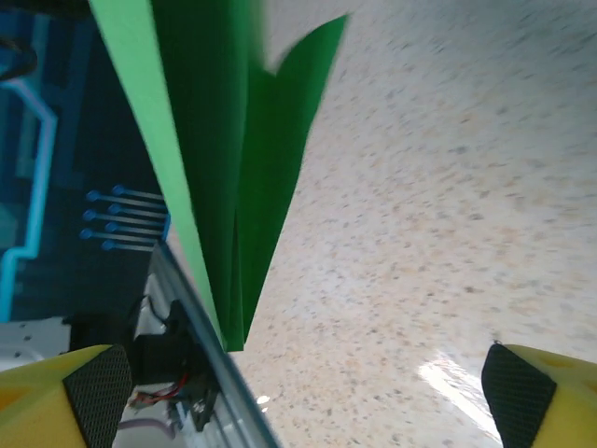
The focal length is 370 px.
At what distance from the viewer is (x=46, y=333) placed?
1.235ft

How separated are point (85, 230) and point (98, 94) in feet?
0.803

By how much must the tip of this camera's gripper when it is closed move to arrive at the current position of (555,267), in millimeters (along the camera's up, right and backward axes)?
(18, 107, -60)

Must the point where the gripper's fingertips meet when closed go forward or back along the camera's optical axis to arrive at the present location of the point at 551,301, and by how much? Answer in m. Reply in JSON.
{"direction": "forward", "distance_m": 0.060}

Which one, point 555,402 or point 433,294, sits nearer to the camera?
point 555,402

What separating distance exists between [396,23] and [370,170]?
103 millimetres

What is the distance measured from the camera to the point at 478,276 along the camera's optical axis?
0.181m

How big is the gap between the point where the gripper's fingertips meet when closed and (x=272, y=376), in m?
0.250

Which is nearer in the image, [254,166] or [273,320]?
[254,166]

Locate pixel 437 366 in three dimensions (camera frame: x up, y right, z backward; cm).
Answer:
(-7.3, 7.3, -19.2)

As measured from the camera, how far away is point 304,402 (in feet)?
0.917

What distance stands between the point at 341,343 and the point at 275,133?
19.4 centimetres

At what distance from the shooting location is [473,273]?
0.183 m

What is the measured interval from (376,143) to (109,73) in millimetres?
561

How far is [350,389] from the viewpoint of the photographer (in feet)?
0.794

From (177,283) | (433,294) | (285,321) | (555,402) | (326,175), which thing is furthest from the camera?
(177,283)

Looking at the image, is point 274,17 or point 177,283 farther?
point 177,283

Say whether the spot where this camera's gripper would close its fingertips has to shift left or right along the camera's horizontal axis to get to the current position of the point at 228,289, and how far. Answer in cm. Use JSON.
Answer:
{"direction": "left", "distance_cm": 1.9}

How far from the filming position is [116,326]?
42.7 centimetres

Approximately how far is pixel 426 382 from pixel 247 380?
0.211 m

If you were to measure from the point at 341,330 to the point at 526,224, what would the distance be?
0.139 meters

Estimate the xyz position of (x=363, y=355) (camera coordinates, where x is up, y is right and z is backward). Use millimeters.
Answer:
(-83, 41, -237)

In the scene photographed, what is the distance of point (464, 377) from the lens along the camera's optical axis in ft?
0.588

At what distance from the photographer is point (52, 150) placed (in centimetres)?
61.2

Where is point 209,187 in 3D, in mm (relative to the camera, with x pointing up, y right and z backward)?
(9, -20, -82)

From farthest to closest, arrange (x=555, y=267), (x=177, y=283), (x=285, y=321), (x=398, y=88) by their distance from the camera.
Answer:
(x=177, y=283) > (x=285, y=321) > (x=398, y=88) > (x=555, y=267)

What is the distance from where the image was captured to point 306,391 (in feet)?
0.916
